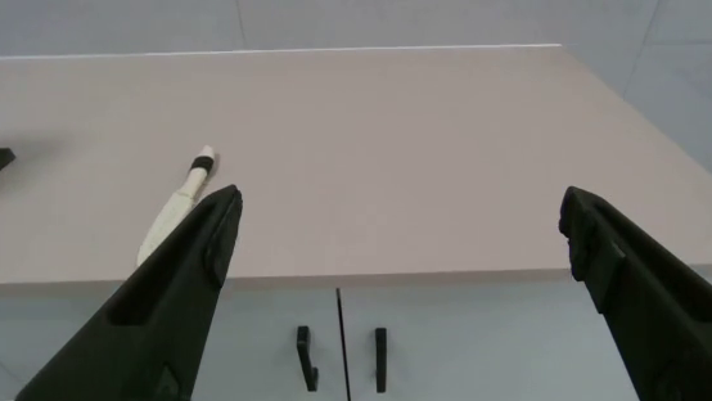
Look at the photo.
Please compute the straight-line distance between pixel (x=44, y=160) and pixel (x=50, y=76). Use centimetres. Just the number.
27.3
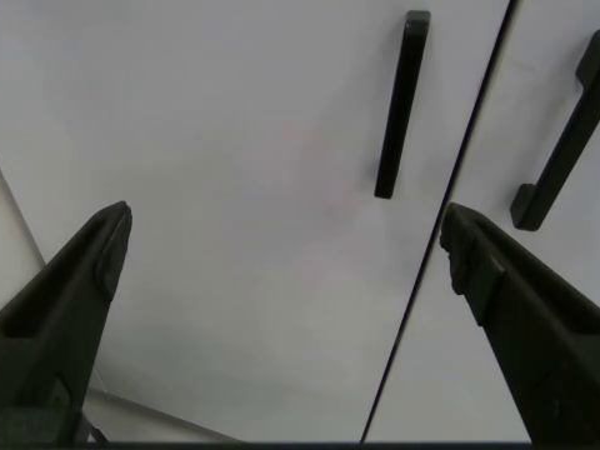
Please compute the straight-line distance between pixel (x=305, y=380) and pixel (x=303, y=240). Use centimetres. Just the number.
18.2
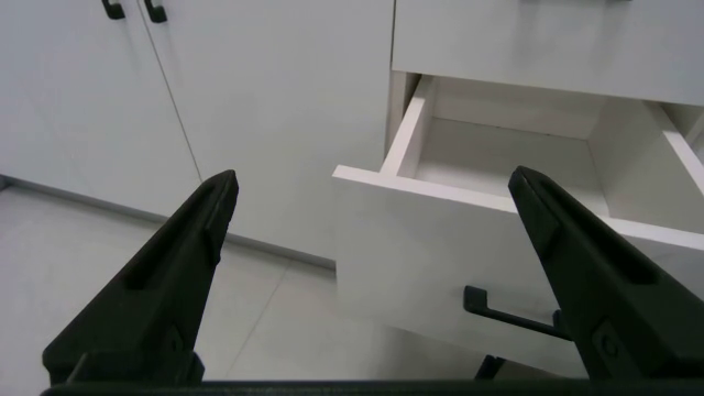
Please compute the straight-line distance between pixel (x=249, y=171) and pixel (x=508, y=24). Use centimetres. Just the number.
47.0
